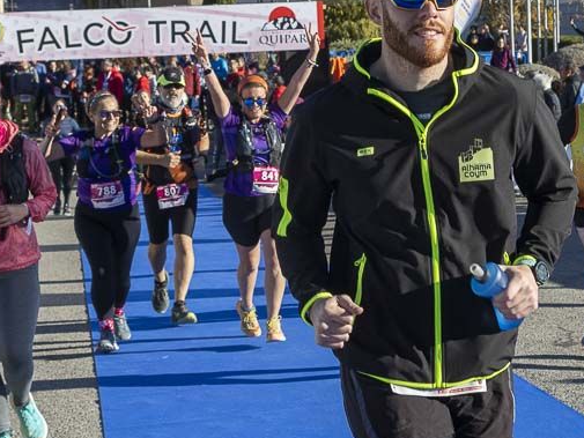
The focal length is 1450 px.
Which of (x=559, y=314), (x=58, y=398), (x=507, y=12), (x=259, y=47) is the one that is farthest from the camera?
(x=507, y=12)

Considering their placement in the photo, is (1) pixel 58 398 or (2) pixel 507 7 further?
(2) pixel 507 7

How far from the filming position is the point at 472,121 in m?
4.34

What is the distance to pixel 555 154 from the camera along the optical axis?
4.59 meters

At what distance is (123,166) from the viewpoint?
403 inches

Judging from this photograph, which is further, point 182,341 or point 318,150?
point 182,341

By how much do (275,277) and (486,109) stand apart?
19.6 ft

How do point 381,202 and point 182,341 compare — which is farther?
point 182,341

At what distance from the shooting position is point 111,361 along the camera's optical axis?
33.6ft

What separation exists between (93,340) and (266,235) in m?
1.57

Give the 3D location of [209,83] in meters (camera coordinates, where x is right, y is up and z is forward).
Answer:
(-0.61, 1.00, 10.81)

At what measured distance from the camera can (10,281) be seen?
7.56 m

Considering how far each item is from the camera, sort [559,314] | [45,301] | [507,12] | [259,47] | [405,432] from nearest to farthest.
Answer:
[405,432]
[559,314]
[45,301]
[259,47]
[507,12]

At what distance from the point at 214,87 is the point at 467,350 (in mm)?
6850

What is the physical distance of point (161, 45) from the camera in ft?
67.0

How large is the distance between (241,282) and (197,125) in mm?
1371

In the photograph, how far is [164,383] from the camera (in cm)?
943

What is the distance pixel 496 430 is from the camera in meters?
4.31

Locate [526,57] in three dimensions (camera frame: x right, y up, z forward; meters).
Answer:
(5.56, 3.84, 34.02)

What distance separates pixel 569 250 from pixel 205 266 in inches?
143

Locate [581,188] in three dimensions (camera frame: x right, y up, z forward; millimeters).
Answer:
(1831, 187, 9099)

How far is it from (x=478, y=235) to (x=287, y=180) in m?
0.62

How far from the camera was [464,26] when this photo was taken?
53.5 ft
